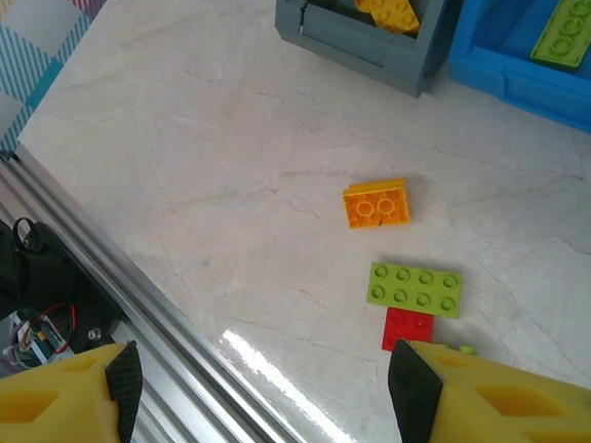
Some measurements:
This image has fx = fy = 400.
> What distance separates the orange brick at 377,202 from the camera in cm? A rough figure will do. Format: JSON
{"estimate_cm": 31}
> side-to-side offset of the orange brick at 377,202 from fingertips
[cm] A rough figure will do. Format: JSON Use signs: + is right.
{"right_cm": 9}
